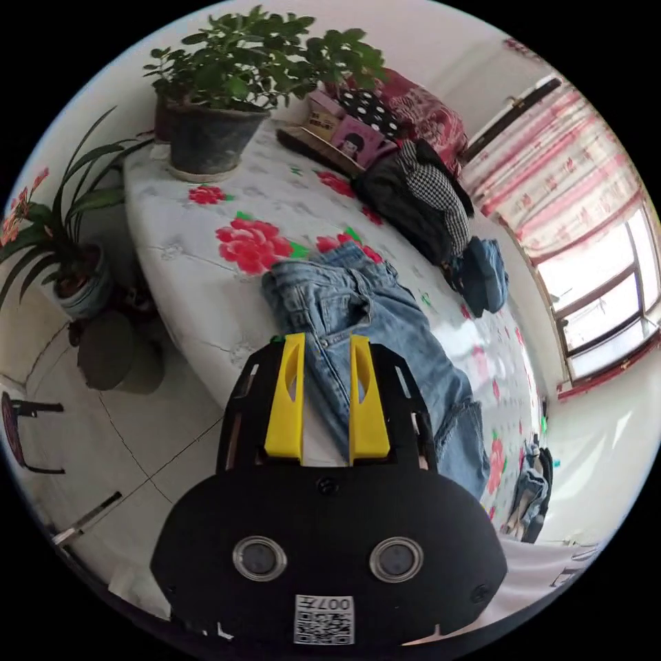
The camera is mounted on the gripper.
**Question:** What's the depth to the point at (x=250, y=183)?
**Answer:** Roughly 0.369 metres.

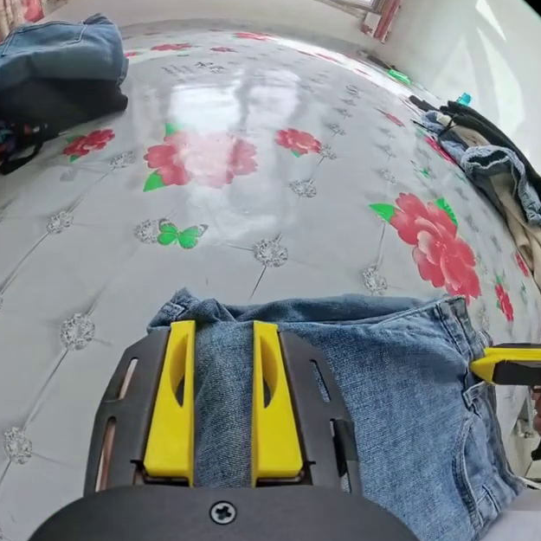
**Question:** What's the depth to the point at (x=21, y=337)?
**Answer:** Roughly 0.150 metres.

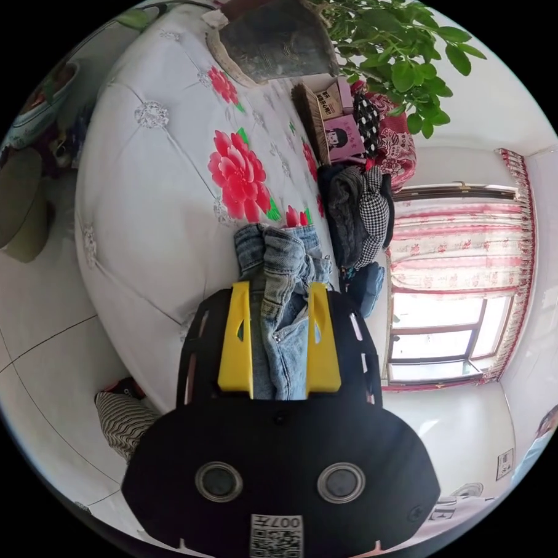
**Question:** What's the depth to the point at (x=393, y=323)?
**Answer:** Roughly 2.248 metres.

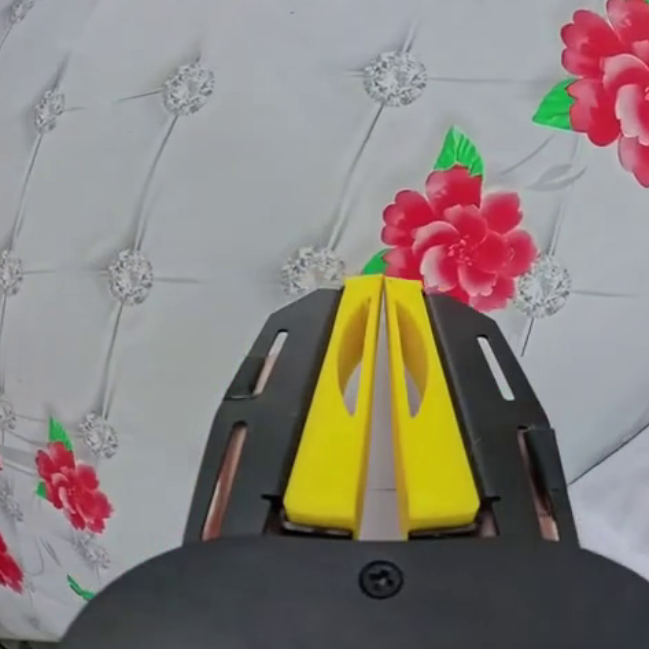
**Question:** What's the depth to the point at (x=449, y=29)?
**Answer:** Roughly 0.179 metres.

